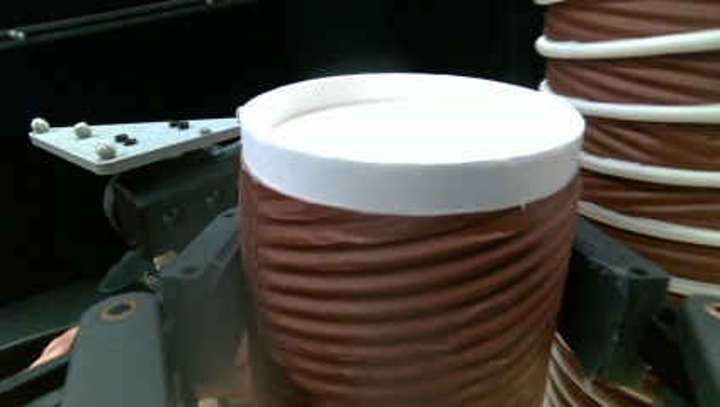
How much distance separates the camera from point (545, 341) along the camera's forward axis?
73 millimetres

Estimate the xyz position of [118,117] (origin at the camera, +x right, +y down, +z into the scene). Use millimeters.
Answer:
(-671, -240, 1019)

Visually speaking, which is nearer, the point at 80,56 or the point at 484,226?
the point at 484,226

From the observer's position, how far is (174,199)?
162 millimetres

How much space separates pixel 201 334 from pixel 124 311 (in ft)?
0.046

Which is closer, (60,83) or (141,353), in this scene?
(141,353)

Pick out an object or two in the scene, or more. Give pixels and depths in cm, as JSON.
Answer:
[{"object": "cup", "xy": [408, 246], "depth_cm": 5.6}]

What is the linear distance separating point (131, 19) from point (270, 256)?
1179 millimetres

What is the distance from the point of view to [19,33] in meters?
0.879

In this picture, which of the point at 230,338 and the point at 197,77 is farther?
the point at 197,77

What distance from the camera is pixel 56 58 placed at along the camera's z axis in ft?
3.029

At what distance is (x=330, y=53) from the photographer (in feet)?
3.920

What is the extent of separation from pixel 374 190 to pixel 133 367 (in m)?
0.043

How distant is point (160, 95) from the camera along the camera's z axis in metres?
1.046

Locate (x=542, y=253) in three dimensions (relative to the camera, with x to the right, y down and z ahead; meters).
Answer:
(0.032, 0.009, 0.064)

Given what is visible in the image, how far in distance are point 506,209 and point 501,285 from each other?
13mm

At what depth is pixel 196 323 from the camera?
0.224 feet

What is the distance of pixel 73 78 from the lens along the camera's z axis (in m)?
0.950
